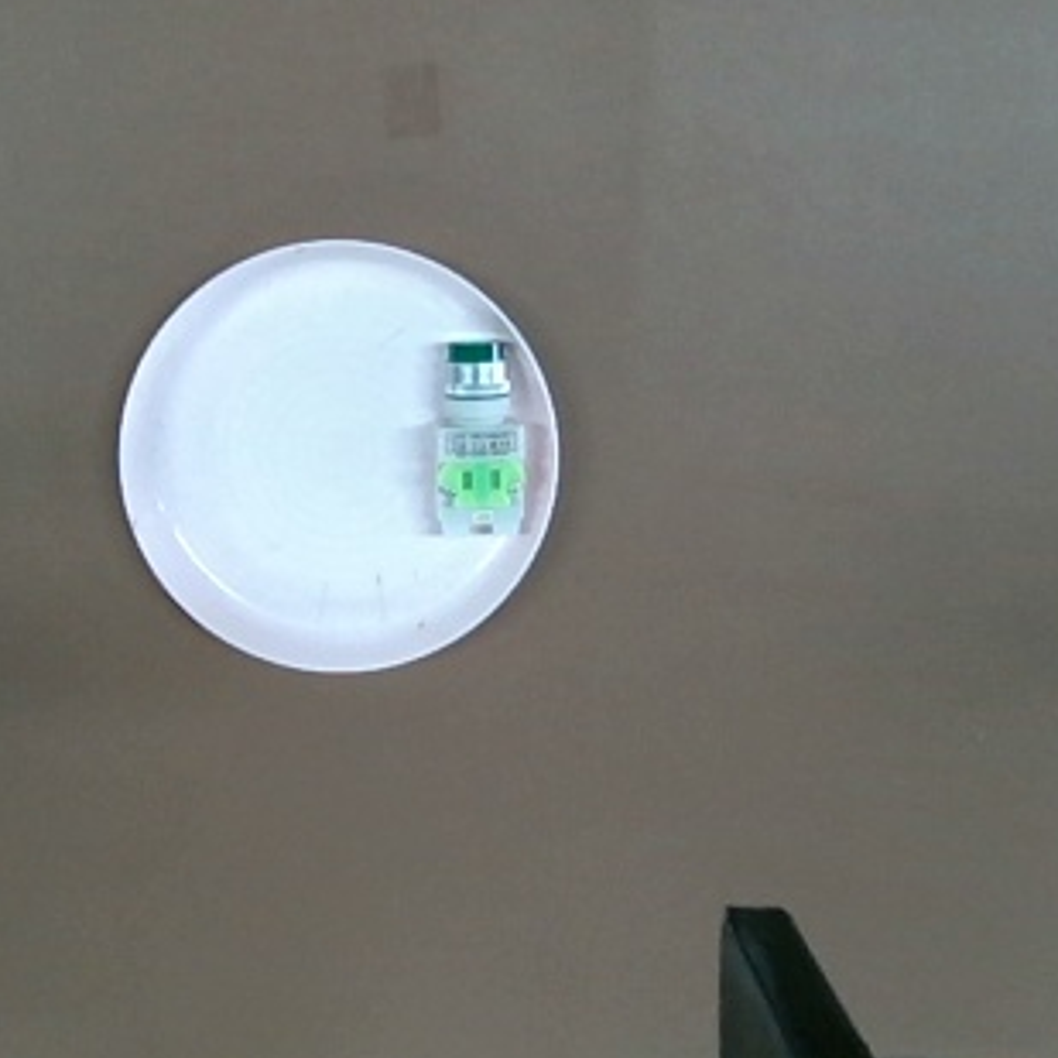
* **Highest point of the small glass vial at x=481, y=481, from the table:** 1.1 inches
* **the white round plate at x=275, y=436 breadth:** 7.3 inches
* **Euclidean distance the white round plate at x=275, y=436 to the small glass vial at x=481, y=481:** 3.6 inches
